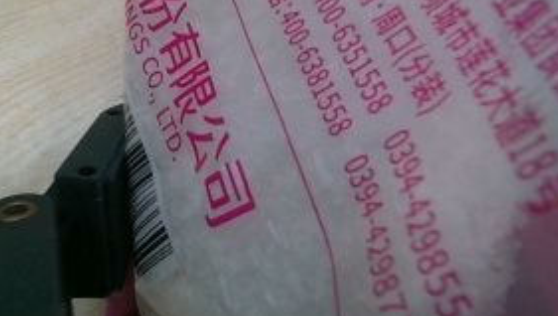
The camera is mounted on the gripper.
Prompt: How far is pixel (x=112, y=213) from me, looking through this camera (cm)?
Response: Roughly 7.1 centimeters from the viewpoint.

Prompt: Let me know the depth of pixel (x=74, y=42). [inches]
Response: That's 4.5 inches.

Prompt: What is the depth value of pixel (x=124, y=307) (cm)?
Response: The camera is 8.1 centimeters from pixel (x=124, y=307).

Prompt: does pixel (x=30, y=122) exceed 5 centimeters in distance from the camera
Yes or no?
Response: yes

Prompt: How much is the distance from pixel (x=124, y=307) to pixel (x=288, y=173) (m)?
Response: The distance is about 0.045 meters.

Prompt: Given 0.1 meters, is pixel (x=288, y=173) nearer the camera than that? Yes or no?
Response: yes

